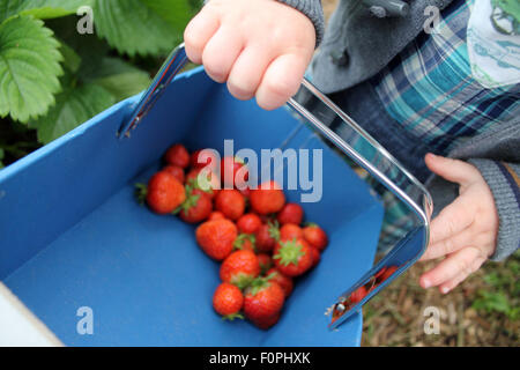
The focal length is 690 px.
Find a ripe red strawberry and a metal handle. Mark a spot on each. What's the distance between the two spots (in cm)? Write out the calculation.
Ripe red strawberry: pixel (162, 193), depth ~ 47.4 cm
Metal handle: pixel (354, 150), depth ~ 35.1 cm
Offset across the image ~ 11.7 cm
Depth offset = 47.4 - 35.1 = 12.3 cm
Distance = sqrt(offset across the image**2 + depth offset**2) = sqrt(11.7**2 + 12.3**2) = 17.0 cm
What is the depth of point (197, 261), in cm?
48.5
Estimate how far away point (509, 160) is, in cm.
44.7
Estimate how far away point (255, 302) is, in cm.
45.3
